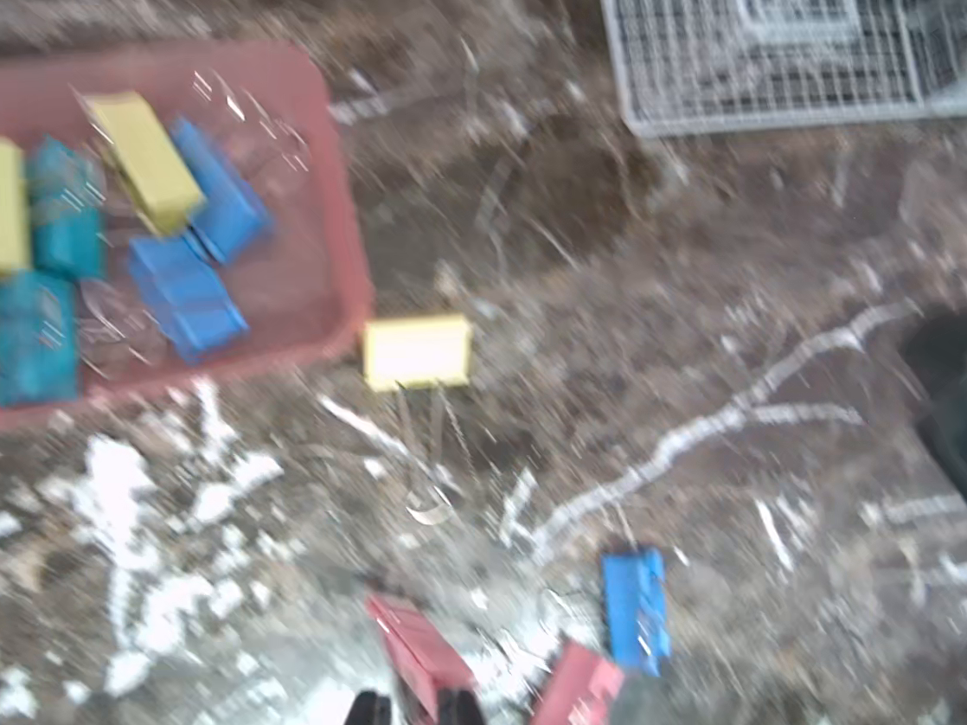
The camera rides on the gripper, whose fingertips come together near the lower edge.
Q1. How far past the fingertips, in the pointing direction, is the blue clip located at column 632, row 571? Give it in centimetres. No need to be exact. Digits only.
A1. 17

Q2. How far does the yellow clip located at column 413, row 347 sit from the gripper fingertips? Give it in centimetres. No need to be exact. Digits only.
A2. 20

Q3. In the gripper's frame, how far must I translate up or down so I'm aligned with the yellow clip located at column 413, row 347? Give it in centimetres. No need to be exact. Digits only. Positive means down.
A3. 2

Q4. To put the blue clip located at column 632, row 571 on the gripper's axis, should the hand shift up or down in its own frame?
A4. down

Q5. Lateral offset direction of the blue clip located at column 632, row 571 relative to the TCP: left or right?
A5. right

